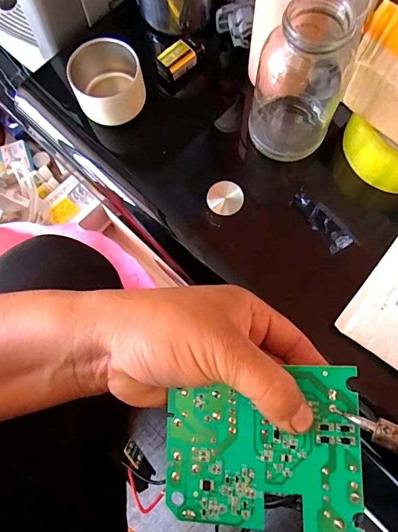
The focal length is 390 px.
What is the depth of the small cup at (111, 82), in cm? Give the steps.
Edge pixels: (106, 37), (106, 126)
Actual size ~ 8.5 cm
Apparent size = 126 - 37 = 89 px
Distance from the camera = focal length * actual size / apparent size = 390 * 8.5 / 89 = 37.2 cm
